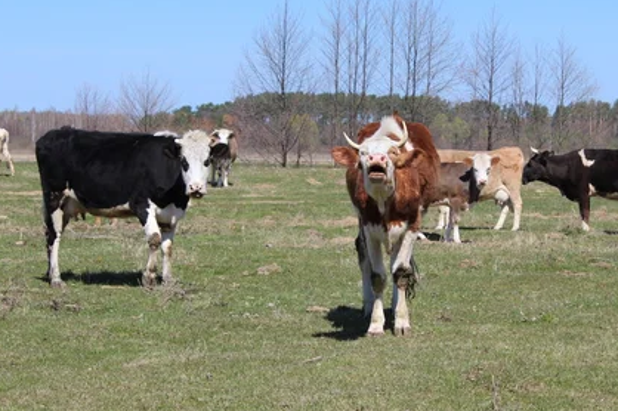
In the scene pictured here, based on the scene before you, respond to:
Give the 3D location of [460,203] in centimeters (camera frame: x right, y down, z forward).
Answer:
(332, -5, 2312)

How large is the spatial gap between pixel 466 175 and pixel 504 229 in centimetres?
170

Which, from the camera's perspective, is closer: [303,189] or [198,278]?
[198,278]

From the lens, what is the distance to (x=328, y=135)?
257ft

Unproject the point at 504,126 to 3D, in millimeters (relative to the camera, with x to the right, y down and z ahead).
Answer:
(12159, -4908, 65401)

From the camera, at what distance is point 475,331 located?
39.3 ft

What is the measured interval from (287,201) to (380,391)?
24.8 metres

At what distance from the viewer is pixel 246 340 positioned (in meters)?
11.9

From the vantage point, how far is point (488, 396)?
8.67 metres

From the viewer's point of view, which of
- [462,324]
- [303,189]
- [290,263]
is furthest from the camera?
[303,189]

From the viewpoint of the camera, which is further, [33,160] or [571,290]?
[33,160]

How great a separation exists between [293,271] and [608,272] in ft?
16.7

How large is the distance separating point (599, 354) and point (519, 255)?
8.54m

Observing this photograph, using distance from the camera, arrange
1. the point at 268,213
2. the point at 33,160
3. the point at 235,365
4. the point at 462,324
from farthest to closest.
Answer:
1. the point at 33,160
2. the point at 268,213
3. the point at 462,324
4. the point at 235,365

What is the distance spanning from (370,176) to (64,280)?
23.6 feet

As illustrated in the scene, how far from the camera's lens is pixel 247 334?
484 inches

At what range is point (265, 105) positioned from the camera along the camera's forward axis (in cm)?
6469

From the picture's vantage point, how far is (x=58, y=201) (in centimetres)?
1656

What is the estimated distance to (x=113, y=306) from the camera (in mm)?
14071

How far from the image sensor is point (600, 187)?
84.6 feet

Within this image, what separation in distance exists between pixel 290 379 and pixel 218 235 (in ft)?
44.2

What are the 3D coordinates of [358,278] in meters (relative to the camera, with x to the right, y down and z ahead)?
(0.78, 1.14, 16.59)

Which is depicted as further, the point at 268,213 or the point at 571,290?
the point at 268,213
